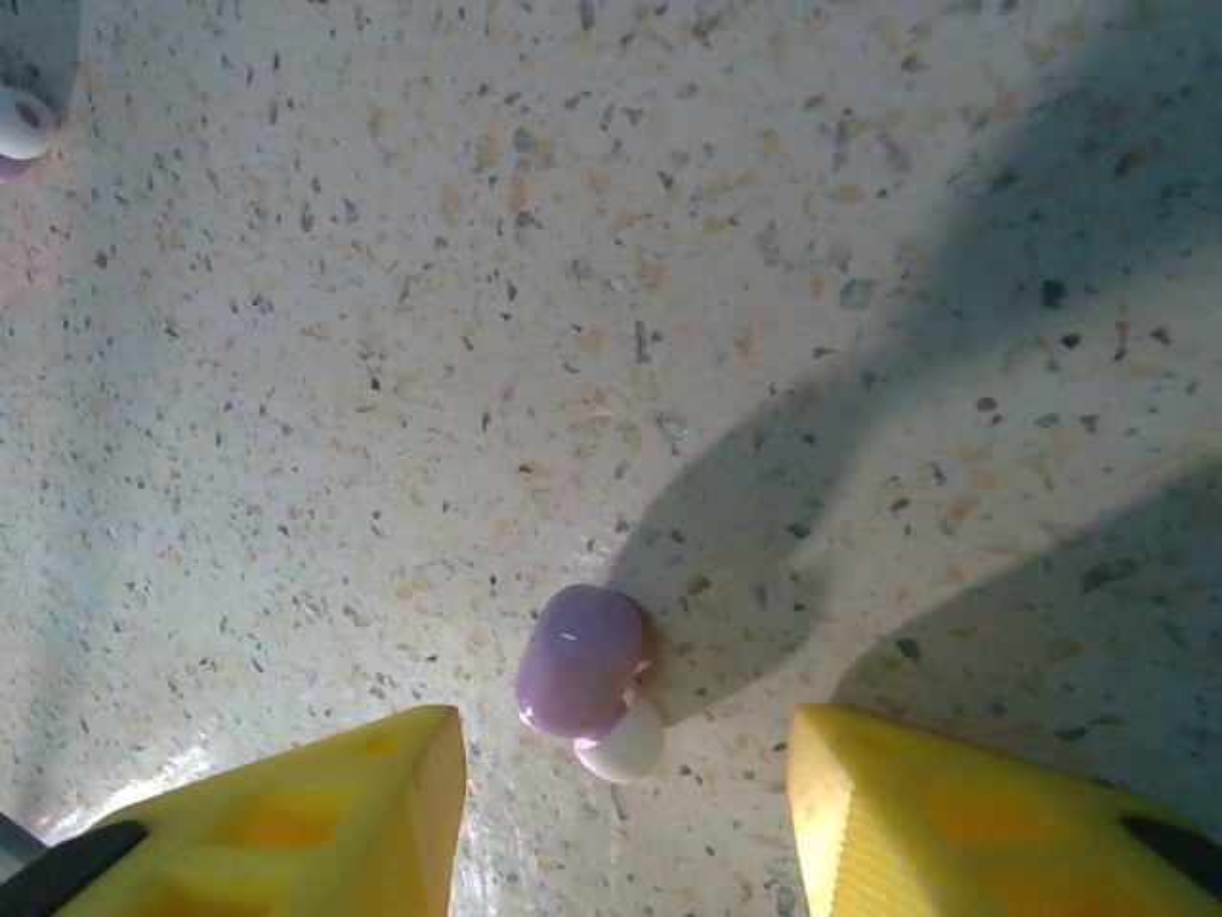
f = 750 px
The tiny lilac plastic earbud at pixel column 583, row 658 is roughly 15 mm across.
Measured from the camera, the tiny lilac plastic earbud at pixel column 583, row 658 is 95 mm away.
Along its longest axis, the tiny lilac plastic earbud at pixel column 583, row 658 measures 26 mm.
